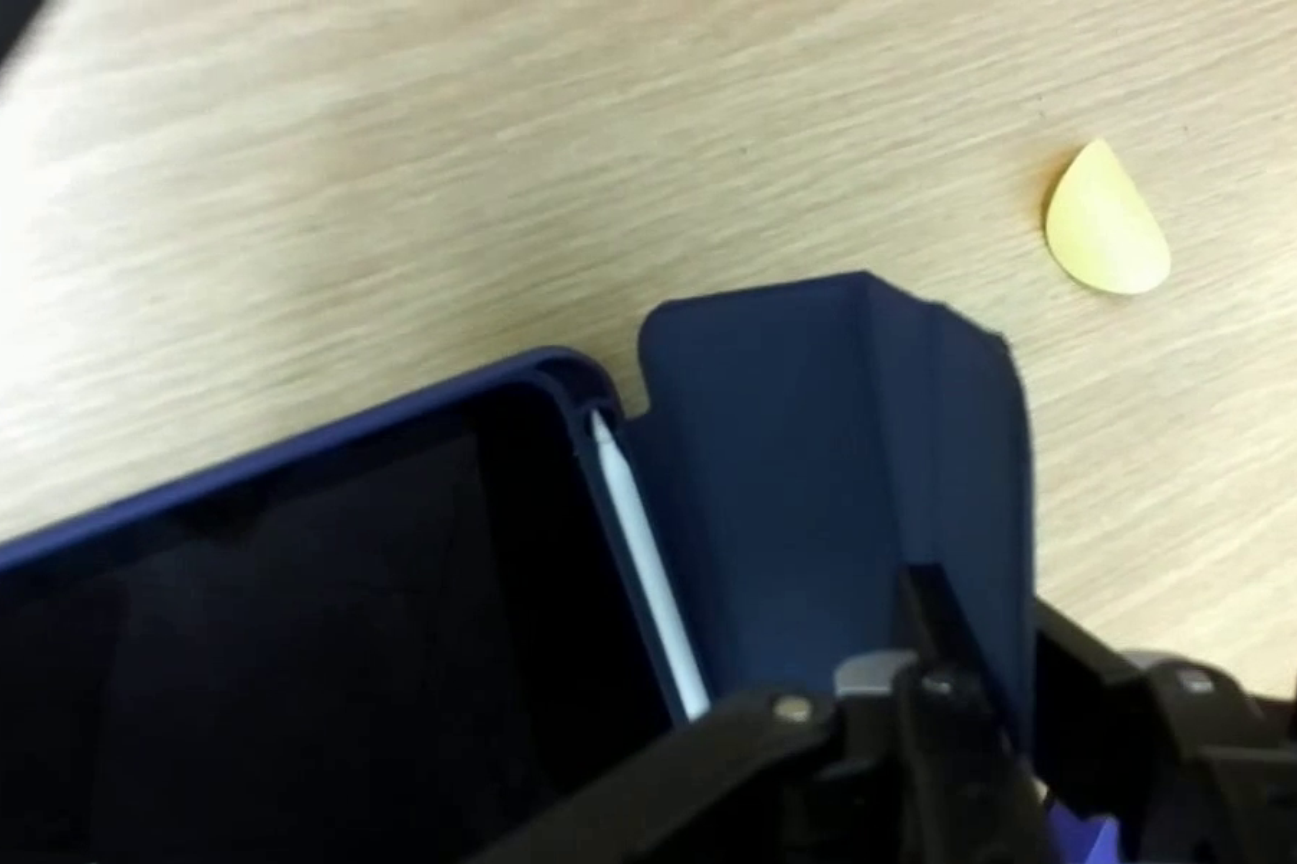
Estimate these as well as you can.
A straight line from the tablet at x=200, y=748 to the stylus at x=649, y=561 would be 117 mm long.
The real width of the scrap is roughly 37 mm.
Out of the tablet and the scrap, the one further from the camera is the scrap.
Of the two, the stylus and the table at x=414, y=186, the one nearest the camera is the table.
